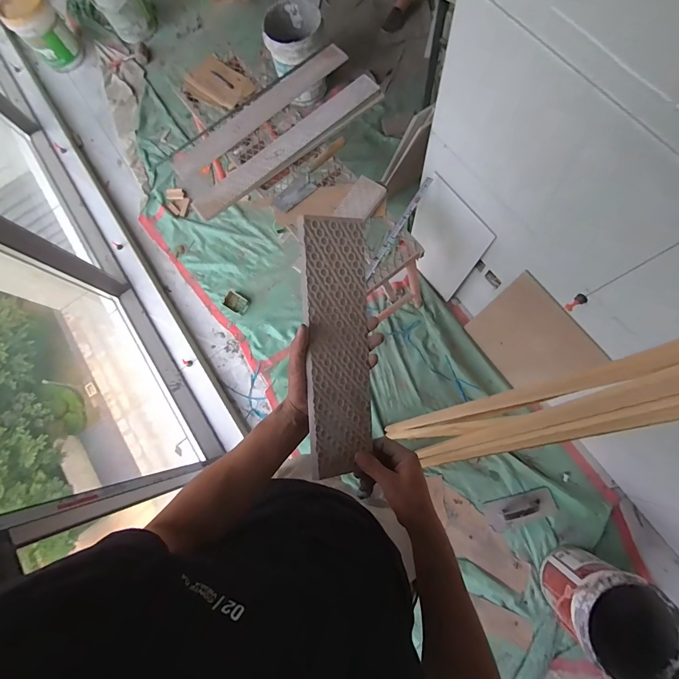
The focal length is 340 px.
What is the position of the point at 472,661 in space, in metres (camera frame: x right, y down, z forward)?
(0.163, 0.394, 0.421)

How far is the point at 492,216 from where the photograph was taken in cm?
116.9

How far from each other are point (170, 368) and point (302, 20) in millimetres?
2042

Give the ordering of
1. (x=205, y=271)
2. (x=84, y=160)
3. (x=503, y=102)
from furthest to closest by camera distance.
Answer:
1. (x=84, y=160)
2. (x=205, y=271)
3. (x=503, y=102)

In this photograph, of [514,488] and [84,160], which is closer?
[514,488]

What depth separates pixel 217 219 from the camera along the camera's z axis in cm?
196.5

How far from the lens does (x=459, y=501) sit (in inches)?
60.83

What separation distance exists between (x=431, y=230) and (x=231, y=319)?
3.634 feet

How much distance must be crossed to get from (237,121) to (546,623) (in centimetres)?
238.6

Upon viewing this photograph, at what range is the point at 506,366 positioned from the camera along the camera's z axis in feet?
4.911

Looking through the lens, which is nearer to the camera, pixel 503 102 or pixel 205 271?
pixel 503 102

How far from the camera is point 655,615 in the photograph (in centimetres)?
113.8

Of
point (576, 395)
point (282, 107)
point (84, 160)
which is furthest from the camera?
point (84, 160)

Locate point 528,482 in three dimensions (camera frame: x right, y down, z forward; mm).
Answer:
(851, 643, 1550)

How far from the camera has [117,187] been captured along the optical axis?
2.130m

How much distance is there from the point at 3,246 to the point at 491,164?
186.2cm

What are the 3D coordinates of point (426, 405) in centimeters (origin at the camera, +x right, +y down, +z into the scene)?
(40.9, 31.3, 162.2)

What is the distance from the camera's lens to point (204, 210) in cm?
124.4

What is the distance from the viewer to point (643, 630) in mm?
1154

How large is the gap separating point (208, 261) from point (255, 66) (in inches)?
48.99

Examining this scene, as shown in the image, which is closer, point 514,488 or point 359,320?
point 359,320

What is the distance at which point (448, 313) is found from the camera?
1.710 metres

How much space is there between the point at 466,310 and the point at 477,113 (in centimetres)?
87.3
